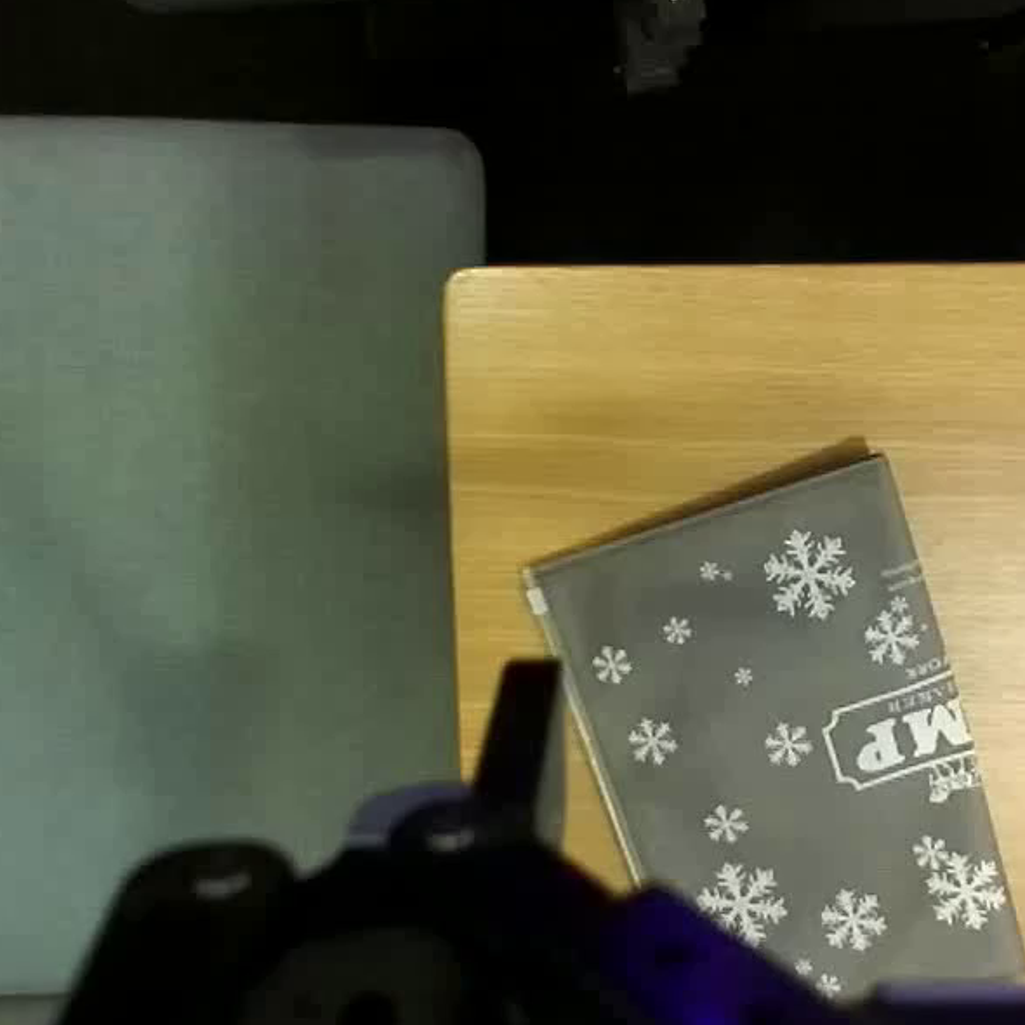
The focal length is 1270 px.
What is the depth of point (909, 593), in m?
0.600
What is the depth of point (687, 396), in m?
0.579
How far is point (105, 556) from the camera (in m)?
0.852
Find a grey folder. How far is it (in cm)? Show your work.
Pixel: (744, 631)
Edges: (615, 823), (960, 710)
Size in pixels = sqrt((960 - 615)^2 + (823 - 710)^2) = 363 px
Physical size ≈ 17.6 cm
Distance = focal length * physical size / size in pixels = 1270 * 17.6 / 363 = 61.6 cm
